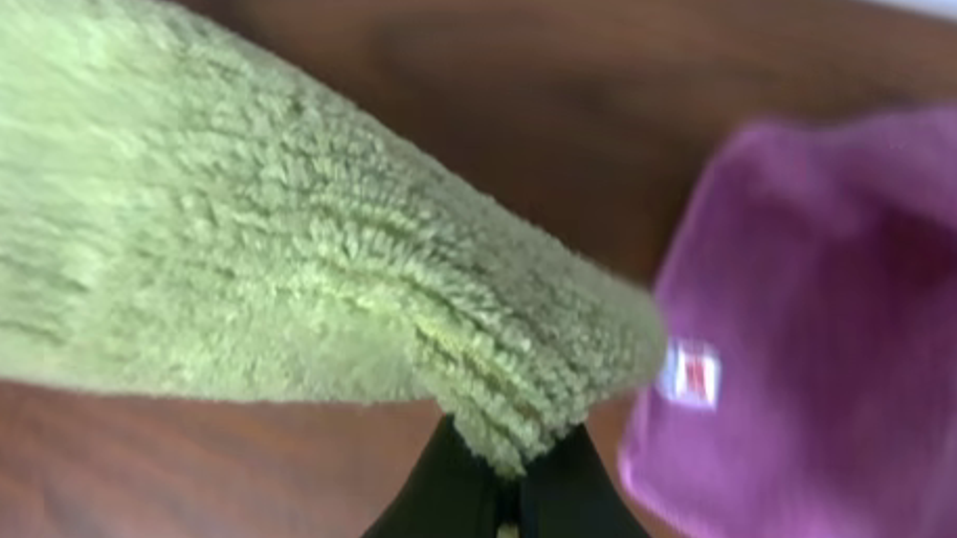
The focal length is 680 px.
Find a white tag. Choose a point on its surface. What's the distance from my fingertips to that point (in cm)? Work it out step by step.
Where the fingertips would meet: at (505, 420), depth ≈ 9.5 cm
White tag: at (692, 371), depth ≈ 26.8 cm
Forward = object depth − fingertip depth = 26.8 − 9.5 = 17.3 cm
Right of the fingertips ≈ 7.4 cm
Down from the fingertips ≈ 4.5 cm
Total distance = √(forward² + right² + down²) = √(17.3² + 7.4² + 4.5²) = 19.3 cm
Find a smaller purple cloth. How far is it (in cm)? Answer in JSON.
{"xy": [939, 413], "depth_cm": 25.2}
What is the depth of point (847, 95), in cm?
34.8
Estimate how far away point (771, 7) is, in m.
0.368
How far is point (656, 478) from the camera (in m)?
0.255
